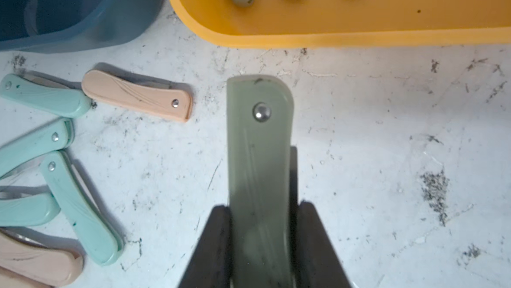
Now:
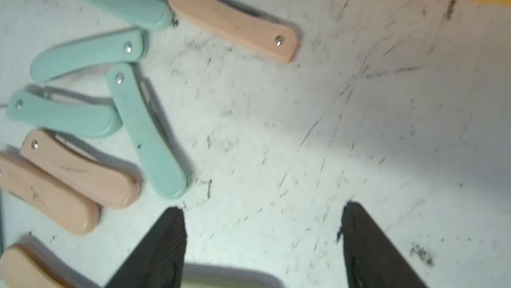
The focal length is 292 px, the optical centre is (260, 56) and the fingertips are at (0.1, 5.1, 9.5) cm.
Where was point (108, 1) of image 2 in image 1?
[34, 100]
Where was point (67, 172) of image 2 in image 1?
[18, 263]
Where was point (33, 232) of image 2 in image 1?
out of view
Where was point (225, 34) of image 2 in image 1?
[132, 108]
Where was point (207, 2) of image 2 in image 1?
[114, 83]
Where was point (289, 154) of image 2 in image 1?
[200, 199]
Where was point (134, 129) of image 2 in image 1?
[69, 209]
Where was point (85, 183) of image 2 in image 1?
[34, 268]
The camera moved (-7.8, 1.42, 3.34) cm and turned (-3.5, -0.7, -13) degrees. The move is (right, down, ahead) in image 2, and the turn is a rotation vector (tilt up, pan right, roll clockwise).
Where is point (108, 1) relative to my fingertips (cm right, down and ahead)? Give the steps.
Same point in image 1: (34, 100)
Lens distortion: small
Without the rotation = (34, 100) rotated by (3.5, 0.7, 13) degrees = (38, 31)
Disparity in x = 38 - 108 = -70 px
Pixels from centre = 38 - 260 = -222 px
Depth = (focal length * move right - pixels from centre * move ahead) / disparity = (292 * (-7.8) - (-222) * 3.34) / (-70) = (-2277.6 - (-741.48)) / (-70) = -1536.12 / (-70) = 21.9 cm
Right of the camera ≈ -11.4 cm
Down from the camera ≈ -3.8 cm
Offset = (right, down, depth) - fingertips = (-11.4, -3.8, 21.9) - (0.1, 5.1, 9.5) = (-11.5, -8.9, 12.4) cm
Is that point where the fingertips would close? no
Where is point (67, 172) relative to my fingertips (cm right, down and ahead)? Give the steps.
Same point in image 1: (18, 263)
Lens distortion: small
Without the rotation = (18, 263) rotated by (3.5, 0.7, 13) degrees = (-4, 180)
Disparity in x = -4 - 67 = -71 px
Pixels from centre = -4 - 260 = -264 px
Depth = (focal length * move right - pixels from centre * move ahead) / disparity = (292 * (-7.8) - (-264) * 3.34) / (-71) = (-2277.6 - (-881.76)) / (-71) = -1395.84 / (-71) = 19.7 cm
Right of the camera ≈ -13.0 cm
Down from the camera ≈ 7.4 cm
Offset = (right, down, depth) - fingertips = (-13.0, 7.4, 19.7) - (0.1, 5.1, 9.5) = (-13.1, 2.3, 10.2) cm
Is that point where the fingertips would close? no
